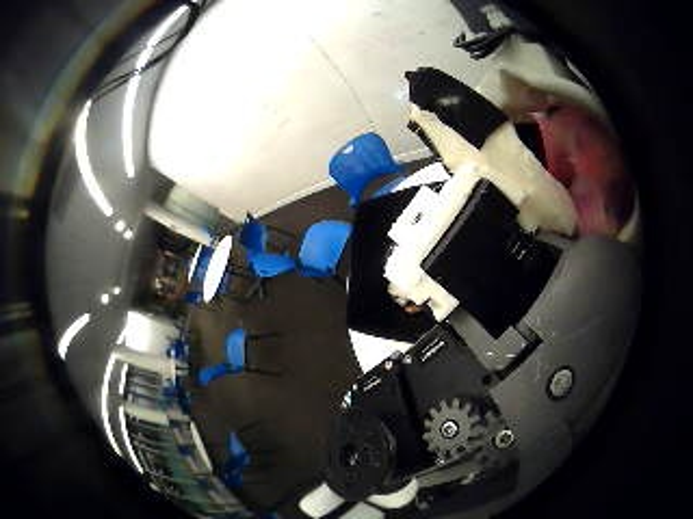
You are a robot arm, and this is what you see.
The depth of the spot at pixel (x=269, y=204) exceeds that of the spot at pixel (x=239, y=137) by 157 cm.
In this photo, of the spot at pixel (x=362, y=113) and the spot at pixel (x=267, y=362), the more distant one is the spot at pixel (x=267, y=362).
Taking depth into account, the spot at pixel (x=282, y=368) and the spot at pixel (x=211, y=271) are 176 cm apart.
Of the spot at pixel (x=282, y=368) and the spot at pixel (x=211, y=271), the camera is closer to the spot at pixel (x=282, y=368).
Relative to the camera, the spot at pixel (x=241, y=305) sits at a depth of 269 cm.
